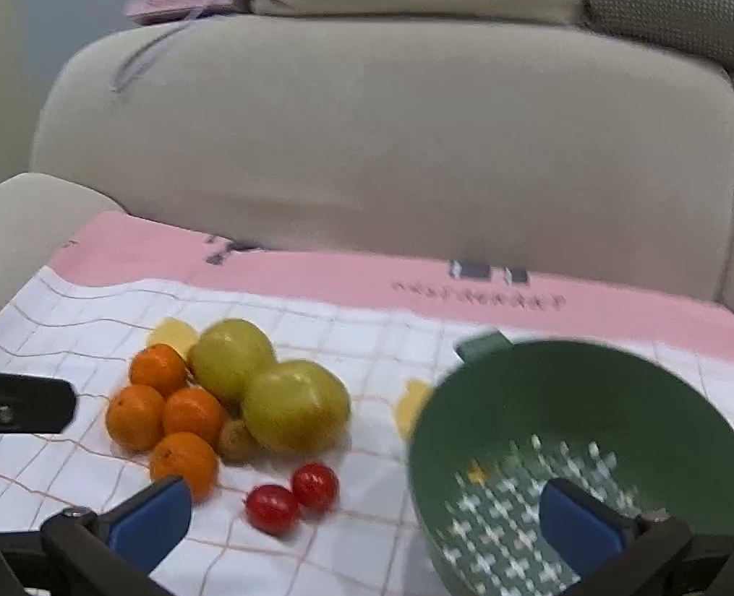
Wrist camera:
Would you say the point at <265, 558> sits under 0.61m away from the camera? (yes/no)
Yes
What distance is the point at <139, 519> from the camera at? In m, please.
0.100m
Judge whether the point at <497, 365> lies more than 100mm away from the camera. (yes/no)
Yes
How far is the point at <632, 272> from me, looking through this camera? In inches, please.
21.2in
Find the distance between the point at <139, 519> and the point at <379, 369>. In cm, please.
32.4cm
